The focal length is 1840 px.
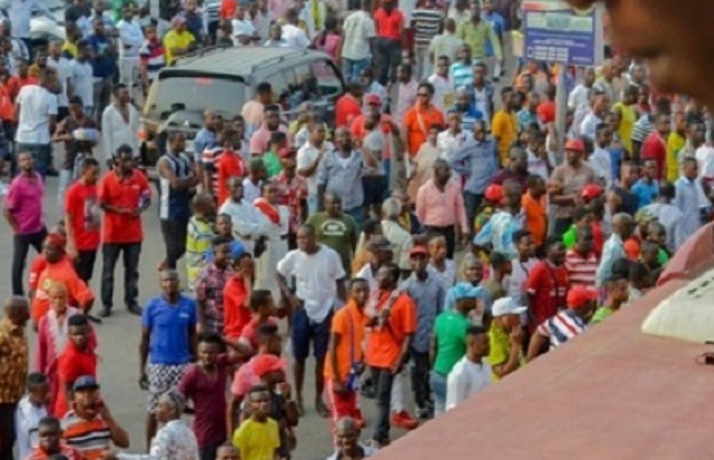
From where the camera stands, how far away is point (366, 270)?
524 inches

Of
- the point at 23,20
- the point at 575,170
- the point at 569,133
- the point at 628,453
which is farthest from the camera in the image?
the point at 23,20

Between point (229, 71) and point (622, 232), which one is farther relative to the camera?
point (229, 71)

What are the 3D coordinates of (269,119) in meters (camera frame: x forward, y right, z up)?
(17.63, -0.84, 1.06)

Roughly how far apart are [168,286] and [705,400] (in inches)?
259

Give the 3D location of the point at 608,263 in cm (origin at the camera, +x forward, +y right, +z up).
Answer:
(1363, 186, -25)

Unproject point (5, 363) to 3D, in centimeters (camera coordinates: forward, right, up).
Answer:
(1151, -219, -83)

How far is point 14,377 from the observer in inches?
454

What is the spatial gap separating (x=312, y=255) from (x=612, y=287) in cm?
257

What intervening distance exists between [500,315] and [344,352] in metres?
1.08

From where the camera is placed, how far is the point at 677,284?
8.43 m

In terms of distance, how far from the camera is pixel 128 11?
81.3 feet

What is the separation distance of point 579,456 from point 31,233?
10530 millimetres

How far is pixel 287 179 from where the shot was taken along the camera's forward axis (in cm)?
1606

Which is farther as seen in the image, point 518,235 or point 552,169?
point 552,169

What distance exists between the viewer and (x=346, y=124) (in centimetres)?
1907

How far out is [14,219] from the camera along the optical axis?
15680 millimetres

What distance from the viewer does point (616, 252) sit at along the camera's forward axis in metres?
13.8

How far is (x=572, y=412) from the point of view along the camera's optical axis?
6.37 metres

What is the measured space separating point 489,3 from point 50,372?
14833 mm

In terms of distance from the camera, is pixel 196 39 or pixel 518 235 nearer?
pixel 518 235

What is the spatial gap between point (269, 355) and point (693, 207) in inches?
224

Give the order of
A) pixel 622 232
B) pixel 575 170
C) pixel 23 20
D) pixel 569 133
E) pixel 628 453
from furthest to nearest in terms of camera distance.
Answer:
pixel 23 20 > pixel 569 133 > pixel 575 170 > pixel 622 232 > pixel 628 453
